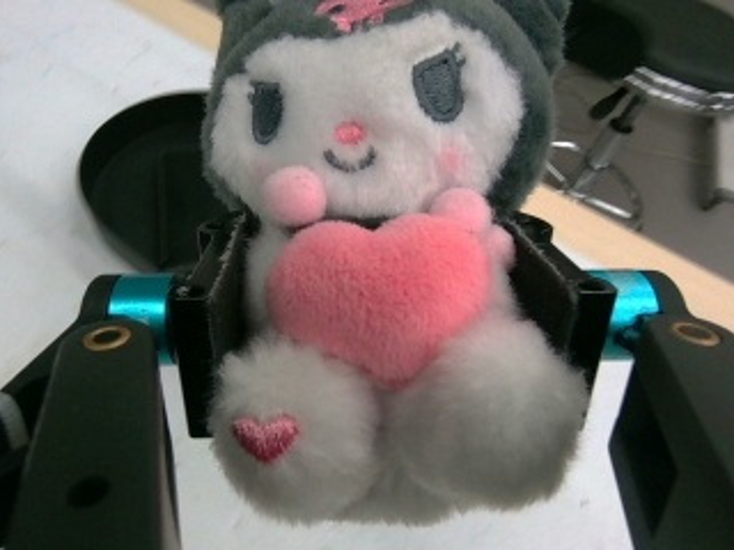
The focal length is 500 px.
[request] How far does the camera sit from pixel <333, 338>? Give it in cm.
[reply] 7.9 cm.
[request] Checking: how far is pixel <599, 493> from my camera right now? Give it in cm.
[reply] 28.1 cm.
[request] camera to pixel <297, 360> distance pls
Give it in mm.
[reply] 79 mm.
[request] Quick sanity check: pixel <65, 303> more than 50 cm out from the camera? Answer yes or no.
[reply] No.
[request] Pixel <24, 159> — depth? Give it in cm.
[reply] 33.6 cm.
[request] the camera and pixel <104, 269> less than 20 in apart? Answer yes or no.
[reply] Yes.
